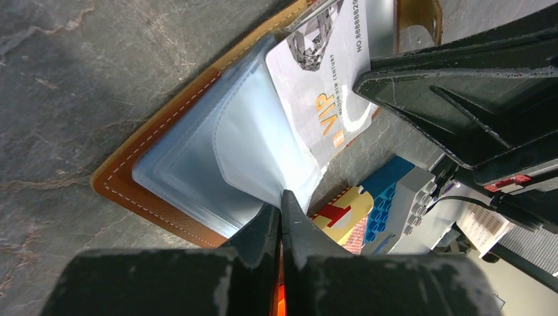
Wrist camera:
[request] Fingertips: closer than 2in to the brown card holder near x=113, y=184? Format: JSON
[reply] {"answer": false}
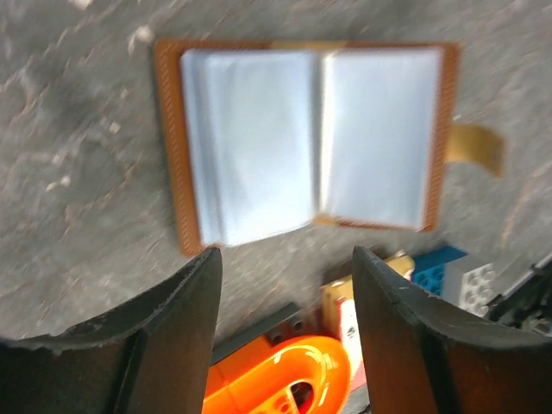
[request] Fingertips: closer than 2in to the brown card holder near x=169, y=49? Format: JSON
[reply] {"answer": false}
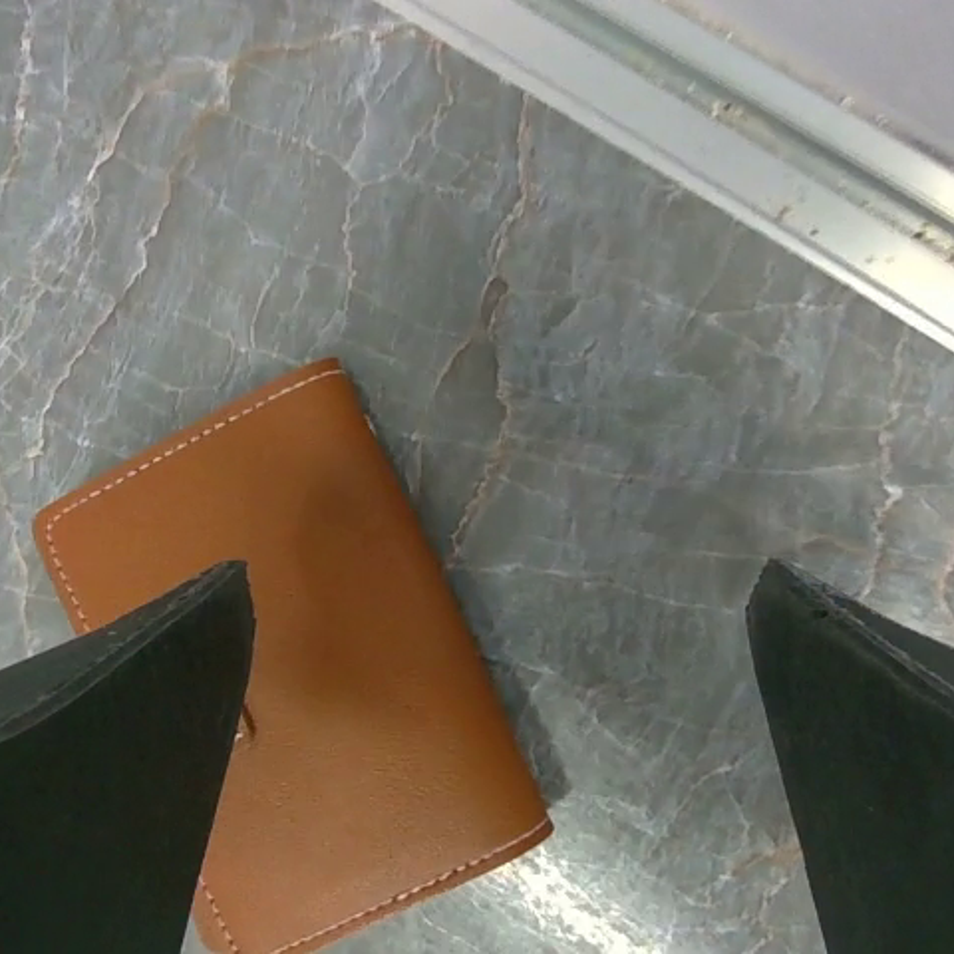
[request] Fingertips: closer than 5.3in to the wallet? Format: JSON
[reply] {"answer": true}
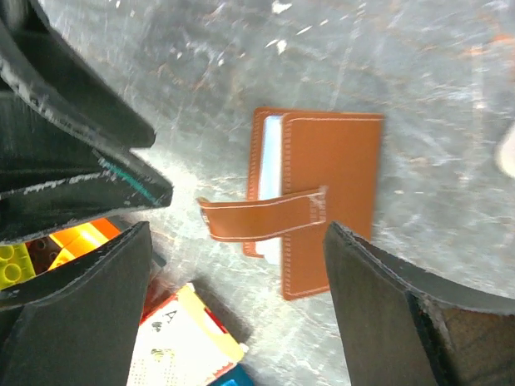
[request] Fingertips: closer than 5.2in to the card holder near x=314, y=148? Format: JSON
[reply] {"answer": true}
